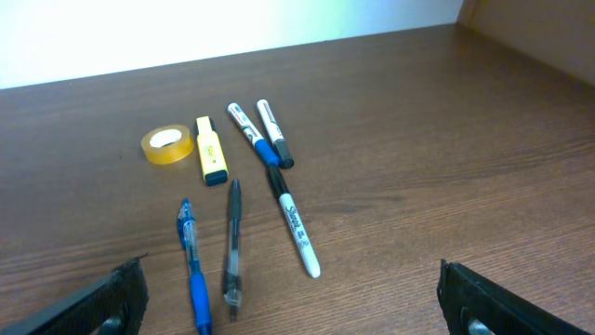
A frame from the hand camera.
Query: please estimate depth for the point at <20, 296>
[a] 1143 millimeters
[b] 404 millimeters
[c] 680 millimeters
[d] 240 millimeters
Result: [d]
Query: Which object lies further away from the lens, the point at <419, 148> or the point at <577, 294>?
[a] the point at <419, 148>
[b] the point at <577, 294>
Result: [a]
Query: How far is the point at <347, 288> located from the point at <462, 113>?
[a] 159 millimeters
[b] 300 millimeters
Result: [b]
